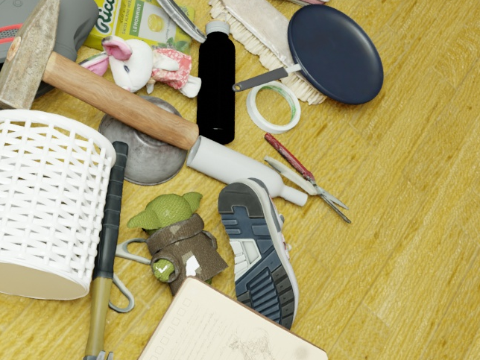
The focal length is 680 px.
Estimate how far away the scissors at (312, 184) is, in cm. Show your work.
Edges: (264, 134), (345, 209)
Real size across the view ~ 17.7 cm
Size in the image = sqrt((345 - 264)**2 + (209 - 134)**2) = 110 px
Distance from the camera = focal length * real size / size in the image = 680 * 17.7 / 110 = 109.4 cm
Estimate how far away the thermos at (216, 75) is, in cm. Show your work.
Edges: (217, 20), (215, 141)
Real size across the view ~ 19.9 cm
Size in the image = sqrt((217 - 215)**2 + (141 - 20)**2) = 121 px
Distance from the camera = focal length * real size / size in the image = 680 * 19.9 / 121 = 111.8 cm
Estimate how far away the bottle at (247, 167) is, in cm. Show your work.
Edges: (190, 149), (306, 201)
Real size across the view ~ 19.8 cm
Size in the image = sqrt((306 - 190)**2 + (201 - 149)**2) = 127 px
Distance from the camera = focal length * real size / size in the image = 680 * 19.8 / 127 = 106.0 cm
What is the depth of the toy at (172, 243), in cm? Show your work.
Edges: (117, 254), (204, 222)
Real size across the view ~ 13.0 cm
Size in the image = sqrt((204 - 117)**2 + (254 - 222)**2) = 93 px
Distance from the camera = focal length * real size / size in the image = 680 * 13.0 / 93 = 95.1 cm
